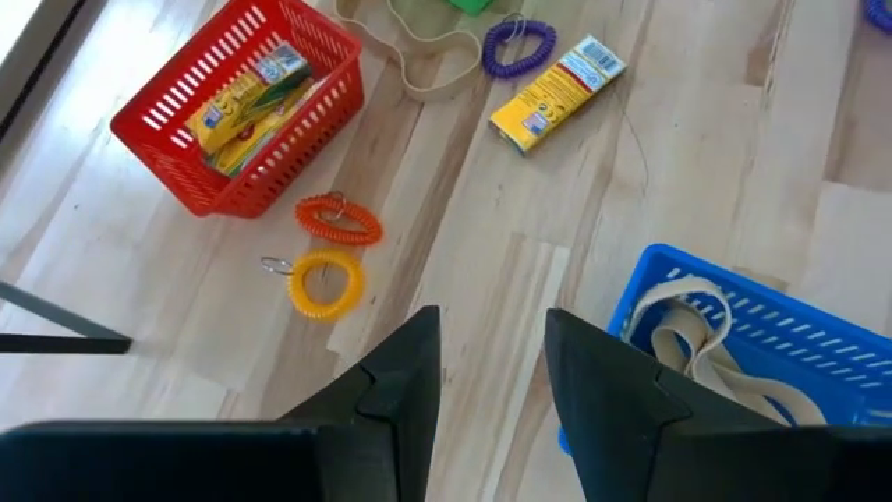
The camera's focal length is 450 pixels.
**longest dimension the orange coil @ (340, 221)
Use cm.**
6.5 centimetres end to end.

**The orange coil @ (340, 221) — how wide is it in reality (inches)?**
Best guess: 1.2 inches.

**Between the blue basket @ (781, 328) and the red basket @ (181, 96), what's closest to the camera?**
It looks like the blue basket is nearer.

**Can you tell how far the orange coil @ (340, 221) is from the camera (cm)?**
32.2 centimetres.

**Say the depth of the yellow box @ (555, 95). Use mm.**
Depth: 305 millimetres.

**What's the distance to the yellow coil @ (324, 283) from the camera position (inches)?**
It's roughly 12.3 inches from the lens.

